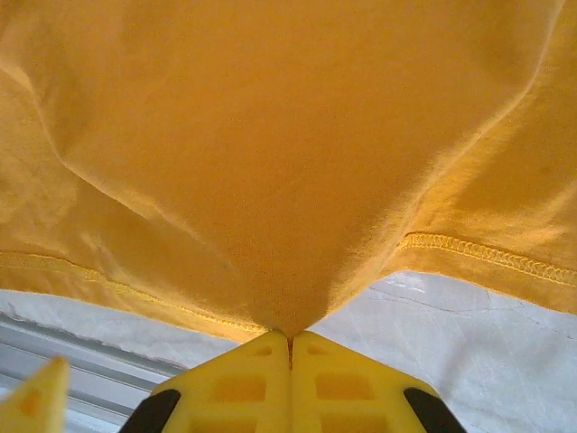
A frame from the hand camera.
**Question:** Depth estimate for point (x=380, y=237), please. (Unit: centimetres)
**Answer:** 17 cm

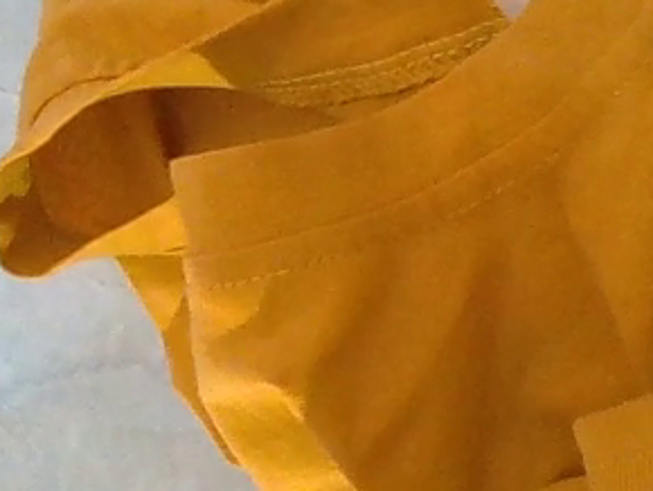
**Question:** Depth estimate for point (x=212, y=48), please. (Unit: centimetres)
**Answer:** 18 cm

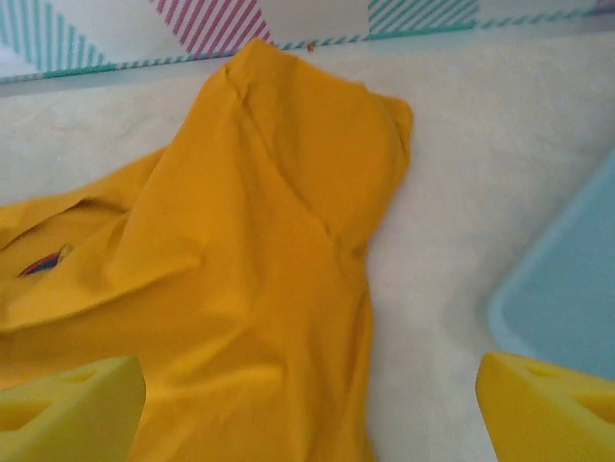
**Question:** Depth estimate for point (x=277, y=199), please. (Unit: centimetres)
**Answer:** 26 cm

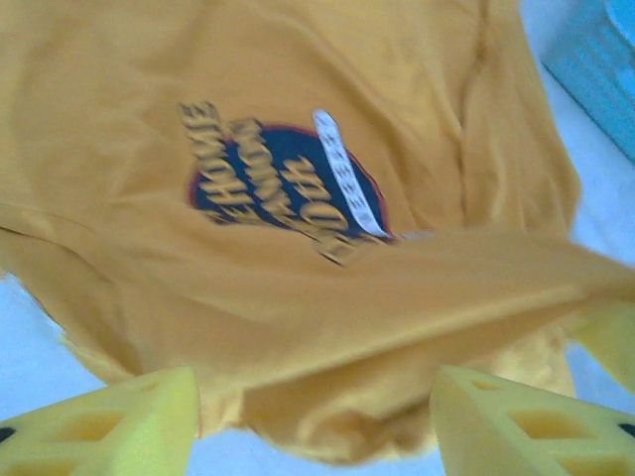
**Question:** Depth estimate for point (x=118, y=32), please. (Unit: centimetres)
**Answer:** 28 cm

